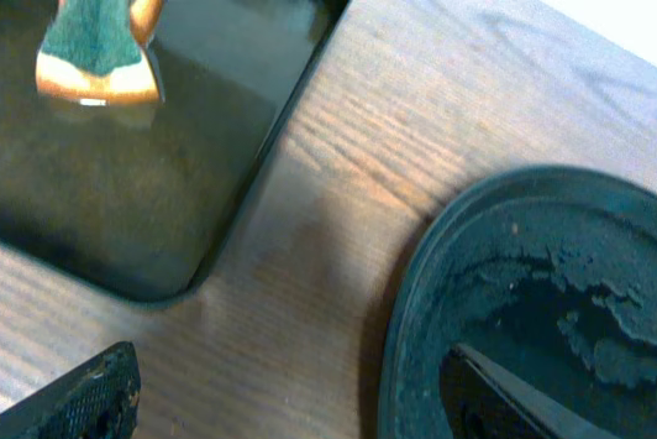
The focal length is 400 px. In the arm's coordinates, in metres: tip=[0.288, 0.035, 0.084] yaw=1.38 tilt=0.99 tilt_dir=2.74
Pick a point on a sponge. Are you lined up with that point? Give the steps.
Sponge: at (92, 62)
Where the gripper would land if lowered vertically: (224, 398)
Gap right in the image ≈ -0.082 m
Gap up in the image ≈ 0.144 m
Image right, in the arm's axes = (cos(yaw), sin(yaw)) = (cos(1.38), sin(1.38)) = (0.190, 0.982)
Image up, in the arm's axes = (-sin(yaw), cos(yaw)) = (-0.982, 0.190)
Move = gap right · image right + gap up · image up = -0.082 · (0.190, 0.982) + 0.144 · (-0.982, 0.190) = (-0.157, -0.053) m
New position = tip + move = (0.288, 0.035) + (-0.157, -0.053) = (0.131, -0.018) m
Distance to move = √((-0.157)² + (-0.053)²) = 0.166 m
Lined up (within 0.02 m)? 0.166 ≥ 0.02, so no
